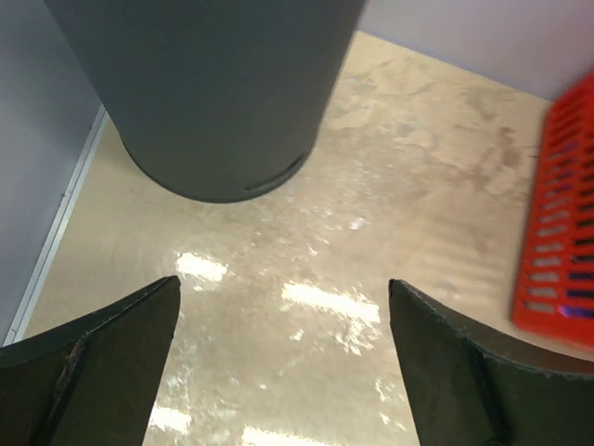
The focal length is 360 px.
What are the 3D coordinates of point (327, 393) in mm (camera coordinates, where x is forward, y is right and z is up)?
(319, 21, -148)

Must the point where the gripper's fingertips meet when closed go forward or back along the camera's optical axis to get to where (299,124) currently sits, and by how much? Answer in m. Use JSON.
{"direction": "forward", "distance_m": 0.093}

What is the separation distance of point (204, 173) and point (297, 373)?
0.19 meters

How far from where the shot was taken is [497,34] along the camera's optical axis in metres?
0.35

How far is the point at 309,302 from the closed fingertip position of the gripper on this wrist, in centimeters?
18.7

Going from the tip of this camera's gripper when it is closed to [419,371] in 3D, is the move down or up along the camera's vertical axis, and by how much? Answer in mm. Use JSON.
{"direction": "down", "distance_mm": 20}

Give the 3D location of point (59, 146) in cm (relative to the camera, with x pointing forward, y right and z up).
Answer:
(29.8, -20.3, 6.6)

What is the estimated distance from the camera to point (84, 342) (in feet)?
0.27

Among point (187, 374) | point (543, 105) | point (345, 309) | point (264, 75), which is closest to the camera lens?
point (264, 75)

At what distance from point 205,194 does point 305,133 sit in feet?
0.34

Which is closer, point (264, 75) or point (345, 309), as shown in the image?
point (264, 75)

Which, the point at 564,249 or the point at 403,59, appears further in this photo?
the point at 403,59

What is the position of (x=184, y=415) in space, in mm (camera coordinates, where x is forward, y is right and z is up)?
(296, -98, -156)

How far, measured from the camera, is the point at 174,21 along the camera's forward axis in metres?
0.13

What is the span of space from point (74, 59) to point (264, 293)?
25.4 cm

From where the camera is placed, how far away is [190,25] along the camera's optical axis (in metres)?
0.14

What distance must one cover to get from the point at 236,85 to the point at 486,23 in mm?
300

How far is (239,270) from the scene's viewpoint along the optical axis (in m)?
0.32

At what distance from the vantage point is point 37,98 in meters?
0.27

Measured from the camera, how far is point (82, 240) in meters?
0.30

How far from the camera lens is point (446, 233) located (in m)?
0.36

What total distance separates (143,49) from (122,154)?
196 millimetres

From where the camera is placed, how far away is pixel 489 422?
70 millimetres

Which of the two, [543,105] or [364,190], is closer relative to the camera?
[364,190]

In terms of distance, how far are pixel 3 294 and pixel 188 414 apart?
172 mm

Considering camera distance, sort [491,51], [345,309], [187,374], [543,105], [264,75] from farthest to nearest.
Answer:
[543,105] → [491,51] → [345,309] → [187,374] → [264,75]

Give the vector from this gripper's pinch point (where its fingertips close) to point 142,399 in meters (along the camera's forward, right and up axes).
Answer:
(-0.036, -0.042, -0.030)
